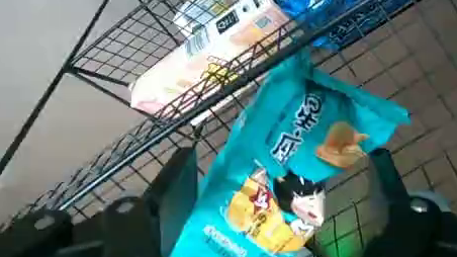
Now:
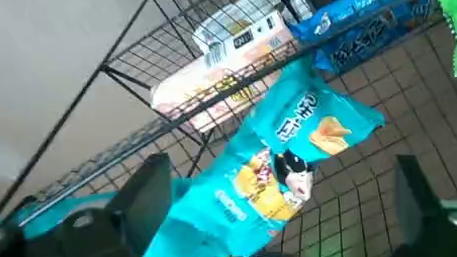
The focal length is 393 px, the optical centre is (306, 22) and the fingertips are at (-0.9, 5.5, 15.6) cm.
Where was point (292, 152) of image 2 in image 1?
[295, 172]
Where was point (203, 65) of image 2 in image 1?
[185, 54]
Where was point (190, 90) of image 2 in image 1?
[173, 84]
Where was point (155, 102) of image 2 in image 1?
[134, 101]
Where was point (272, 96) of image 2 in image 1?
[262, 103]
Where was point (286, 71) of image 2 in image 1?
[280, 69]
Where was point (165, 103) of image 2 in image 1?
[146, 101]
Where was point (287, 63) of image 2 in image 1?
[281, 59]
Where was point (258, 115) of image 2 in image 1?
[245, 130]
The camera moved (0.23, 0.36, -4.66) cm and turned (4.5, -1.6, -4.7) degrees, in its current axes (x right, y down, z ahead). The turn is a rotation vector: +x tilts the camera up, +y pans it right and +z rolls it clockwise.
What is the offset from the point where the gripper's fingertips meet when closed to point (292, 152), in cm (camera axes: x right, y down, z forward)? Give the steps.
Match in image 1: (295, 172)
Lens distortion: small
Without the rotation = (295, 172) rotated by (-4.5, 1.6, 4.7) degrees = (292, 207)
Disparity in y = 207 - 152 = 55 px
Pixels from centre = 207 - 22 = 185 px
Depth = (focal length * move down - pixels from centre * move ahead) / disparity = (393 * 0.36 - 185 * (-4.66)) / 55 = (141.48 - (-862.1)) / 55 = 1003.58 / 55 = 18.2 cm
Right of the camera = (x - centre x) * depth / focal length = (292 - 306) * 18.2 / 393 = -0.6 cm
Down from the camera = (y - centre y) * depth / focal length = (152 - 22) * 18.2 / 393 = 6.0 cm
Offset = (right, down, depth) - fingertips = (-0.6, 6.0, 18.2) - (-0.9, 5.5, 15.6) = (0.3, 0.5, 2.6) cm
Between the fingers? no
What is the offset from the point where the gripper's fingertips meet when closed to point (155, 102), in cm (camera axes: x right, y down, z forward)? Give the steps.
Match in image 1: (134, 101)
Lens distortion: small
Without the rotation = (134, 101) rotated by (-4.5, 1.6, 4.7) degrees = (137, 118)
Disparity in x = 137 - 155 = -18 px
Pixels from centre = 137 - 306 = -169 px
Depth = (focal length * move right - pixels from centre * move ahead) / disparity = (393 * 0.23 - (-169) * (-4.66)) / (-18) = (90.39 - 787.54) / (-18) = -697.15 / (-18) = 38.7 cm
Right of the camera ~ -15.1 cm
Down from the camera ~ 8.0 cm
Offset = (right, down, depth) - fingertips = (-15.1, 8.0, 38.7) - (-0.9, 5.5, 15.6) = (-14.2, 2.5, 23.1) cm
Between the fingers? no
